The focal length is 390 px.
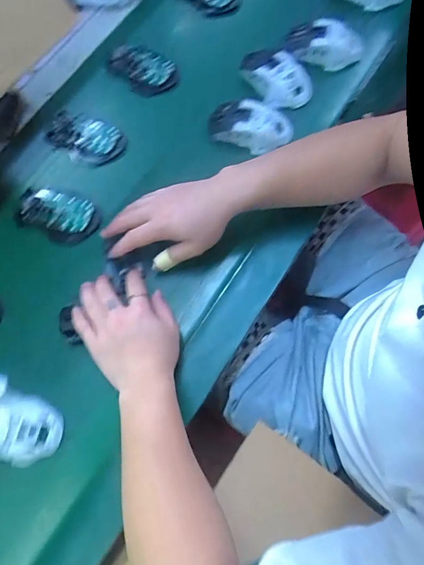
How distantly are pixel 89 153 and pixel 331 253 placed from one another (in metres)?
0.385

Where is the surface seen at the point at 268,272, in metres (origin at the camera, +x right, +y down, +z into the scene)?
(0.073, -0.013, 0.505)

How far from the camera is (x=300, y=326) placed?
0.573 meters

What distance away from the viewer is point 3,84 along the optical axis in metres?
0.438

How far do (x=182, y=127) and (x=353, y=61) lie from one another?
271 millimetres

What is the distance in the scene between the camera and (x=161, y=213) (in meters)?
0.453

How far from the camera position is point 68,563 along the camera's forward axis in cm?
41.4

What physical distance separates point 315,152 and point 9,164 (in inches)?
17.06

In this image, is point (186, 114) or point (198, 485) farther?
point (186, 114)

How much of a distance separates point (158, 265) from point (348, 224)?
30.0 centimetres

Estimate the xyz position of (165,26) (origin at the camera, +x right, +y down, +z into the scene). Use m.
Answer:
(-0.073, -0.402, 0.615)

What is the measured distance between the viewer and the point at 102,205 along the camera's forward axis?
1.776 feet

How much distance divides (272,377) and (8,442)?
324 millimetres

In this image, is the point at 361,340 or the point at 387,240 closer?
the point at 361,340

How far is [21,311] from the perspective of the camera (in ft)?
1.670

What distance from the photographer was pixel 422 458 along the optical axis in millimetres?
207

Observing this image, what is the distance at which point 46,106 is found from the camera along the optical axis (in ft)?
1.940

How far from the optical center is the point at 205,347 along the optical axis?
0.488 m

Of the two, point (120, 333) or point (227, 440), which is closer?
point (120, 333)

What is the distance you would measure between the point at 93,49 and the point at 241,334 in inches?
19.79

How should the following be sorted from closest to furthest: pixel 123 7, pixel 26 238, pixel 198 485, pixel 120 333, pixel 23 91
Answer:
pixel 198 485
pixel 120 333
pixel 26 238
pixel 23 91
pixel 123 7

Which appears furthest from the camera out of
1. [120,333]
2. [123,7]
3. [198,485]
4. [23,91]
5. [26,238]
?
[123,7]

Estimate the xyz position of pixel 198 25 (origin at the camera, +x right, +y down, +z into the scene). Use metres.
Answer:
(-0.021, -0.405, 0.616)
